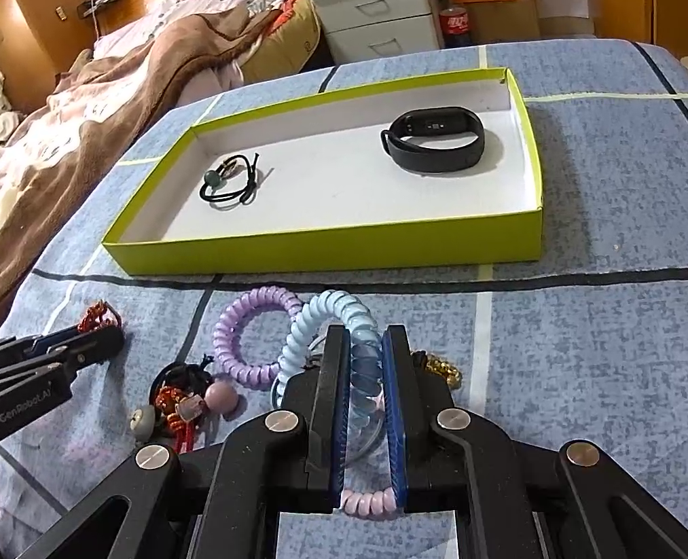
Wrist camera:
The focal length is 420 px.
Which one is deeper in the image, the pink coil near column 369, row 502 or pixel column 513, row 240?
pixel column 513, row 240
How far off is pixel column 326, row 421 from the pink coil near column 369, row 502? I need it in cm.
8.0 centimeters
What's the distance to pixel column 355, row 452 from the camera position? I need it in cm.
15.1 centimeters
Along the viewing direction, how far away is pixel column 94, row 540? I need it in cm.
4.8 centimeters
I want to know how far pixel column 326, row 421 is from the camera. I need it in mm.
79 millimeters
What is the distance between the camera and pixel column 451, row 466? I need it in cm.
6.8 centimeters
